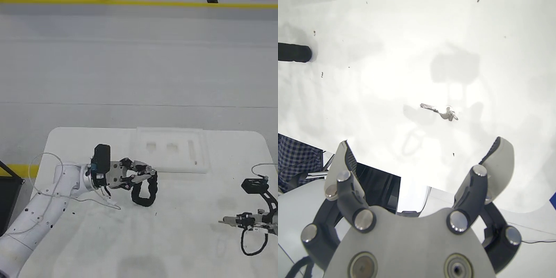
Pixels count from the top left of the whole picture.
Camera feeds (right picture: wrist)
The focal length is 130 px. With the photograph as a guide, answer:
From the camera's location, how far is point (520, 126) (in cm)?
20.5

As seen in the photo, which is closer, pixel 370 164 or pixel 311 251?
pixel 311 251

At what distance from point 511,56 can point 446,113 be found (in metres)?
0.130

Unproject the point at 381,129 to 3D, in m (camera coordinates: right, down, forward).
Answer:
(-0.081, -0.022, 0.282)

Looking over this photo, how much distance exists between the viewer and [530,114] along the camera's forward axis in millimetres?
194

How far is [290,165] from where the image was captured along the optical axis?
0.553 m

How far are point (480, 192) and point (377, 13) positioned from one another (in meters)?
0.290

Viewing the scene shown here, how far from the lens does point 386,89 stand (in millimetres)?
242

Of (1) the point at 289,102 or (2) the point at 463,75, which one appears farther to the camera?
(1) the point at 289,102

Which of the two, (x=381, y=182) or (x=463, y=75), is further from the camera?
(x=381, y=182)

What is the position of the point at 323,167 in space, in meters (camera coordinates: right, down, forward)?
(-0.573, 0.174, 0.756)

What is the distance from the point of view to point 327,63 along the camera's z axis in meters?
0.252

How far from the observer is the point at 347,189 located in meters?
0.075

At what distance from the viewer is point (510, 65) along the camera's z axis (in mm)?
175

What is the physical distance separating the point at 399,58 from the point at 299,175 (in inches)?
27.36

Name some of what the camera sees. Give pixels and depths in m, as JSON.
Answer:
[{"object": "small silver key", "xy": [440, 112], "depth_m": 0.233}]

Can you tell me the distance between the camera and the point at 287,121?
1.205 ft

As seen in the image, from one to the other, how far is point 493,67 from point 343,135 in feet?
1.164
